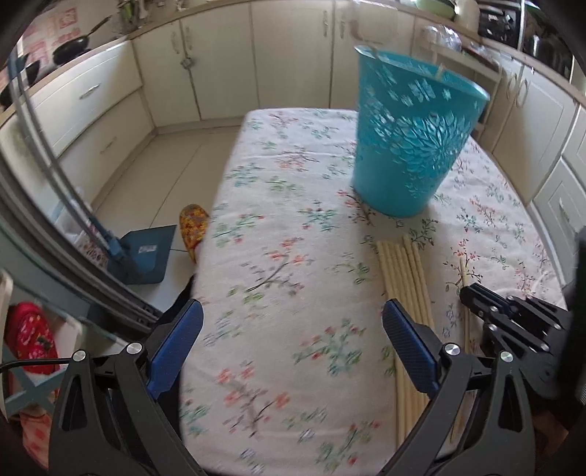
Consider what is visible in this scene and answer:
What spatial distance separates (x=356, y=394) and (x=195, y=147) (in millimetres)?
1264

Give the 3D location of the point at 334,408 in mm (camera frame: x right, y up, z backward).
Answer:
(30, -121, -125)

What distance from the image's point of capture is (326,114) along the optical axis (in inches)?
14.40

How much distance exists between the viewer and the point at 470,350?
137 mm

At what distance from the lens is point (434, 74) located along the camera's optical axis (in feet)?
0.535

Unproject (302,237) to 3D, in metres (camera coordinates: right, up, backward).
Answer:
(0.010, 0.001, -0.215)

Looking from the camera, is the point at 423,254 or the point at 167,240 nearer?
the point at 423,254

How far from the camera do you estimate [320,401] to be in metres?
0.129

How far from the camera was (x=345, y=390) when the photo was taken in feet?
0.436

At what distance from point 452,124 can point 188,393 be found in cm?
28.5

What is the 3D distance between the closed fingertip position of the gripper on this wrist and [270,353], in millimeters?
58

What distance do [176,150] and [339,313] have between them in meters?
1.272

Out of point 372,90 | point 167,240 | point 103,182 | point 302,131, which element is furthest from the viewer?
point 103,182

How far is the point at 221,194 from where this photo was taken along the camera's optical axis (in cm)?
24.9

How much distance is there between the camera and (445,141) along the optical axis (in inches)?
5.39

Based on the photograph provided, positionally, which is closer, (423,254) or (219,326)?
(219,326)

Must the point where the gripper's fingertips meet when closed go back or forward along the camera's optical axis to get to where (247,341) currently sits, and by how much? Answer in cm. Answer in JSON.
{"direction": "forward", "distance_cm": 2.6}

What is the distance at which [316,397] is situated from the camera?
0.131 m

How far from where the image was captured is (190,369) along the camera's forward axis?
0.140 m

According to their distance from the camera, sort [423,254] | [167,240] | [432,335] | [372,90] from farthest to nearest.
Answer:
[167,240]
[423,254]
[372,90]
[432,335]

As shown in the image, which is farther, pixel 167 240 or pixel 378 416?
pixel 167 240

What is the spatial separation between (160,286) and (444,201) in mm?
764

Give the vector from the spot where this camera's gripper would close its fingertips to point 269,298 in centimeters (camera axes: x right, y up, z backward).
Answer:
(-1.8, -1.5, -4.9)

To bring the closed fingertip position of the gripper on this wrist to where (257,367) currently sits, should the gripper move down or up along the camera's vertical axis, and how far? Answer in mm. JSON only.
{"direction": "down", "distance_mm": 60}

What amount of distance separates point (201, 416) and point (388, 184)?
10.09 inches

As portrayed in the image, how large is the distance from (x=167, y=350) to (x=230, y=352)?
0.304 ft

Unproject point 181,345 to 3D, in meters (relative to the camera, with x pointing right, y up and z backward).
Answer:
(-0.048, -0.047, -0.082)
